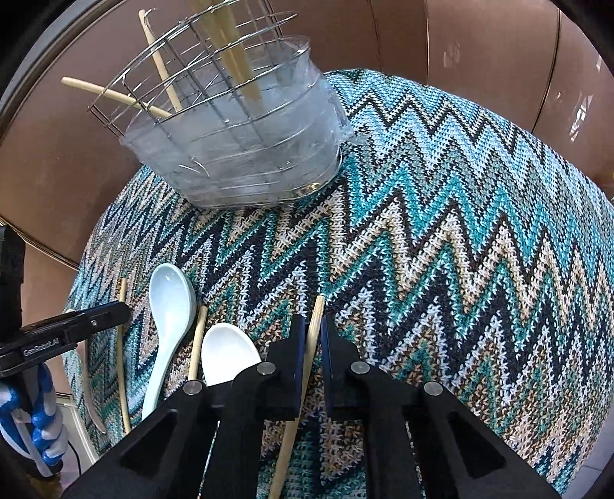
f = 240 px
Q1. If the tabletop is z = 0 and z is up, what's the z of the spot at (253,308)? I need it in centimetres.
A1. Its height is 0.0 cm.

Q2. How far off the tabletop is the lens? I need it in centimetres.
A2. It's 12.7 cm up.

